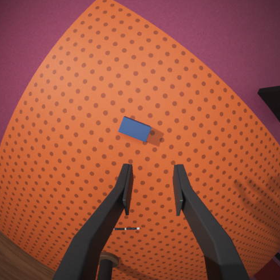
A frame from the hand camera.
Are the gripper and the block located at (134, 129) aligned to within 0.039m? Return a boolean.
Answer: false
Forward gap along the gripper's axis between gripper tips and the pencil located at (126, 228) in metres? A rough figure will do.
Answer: 0.17m
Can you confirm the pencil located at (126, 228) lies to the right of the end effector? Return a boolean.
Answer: false
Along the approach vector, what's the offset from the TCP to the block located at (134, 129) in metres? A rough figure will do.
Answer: 0.24m
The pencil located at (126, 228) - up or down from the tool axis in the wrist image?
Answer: down
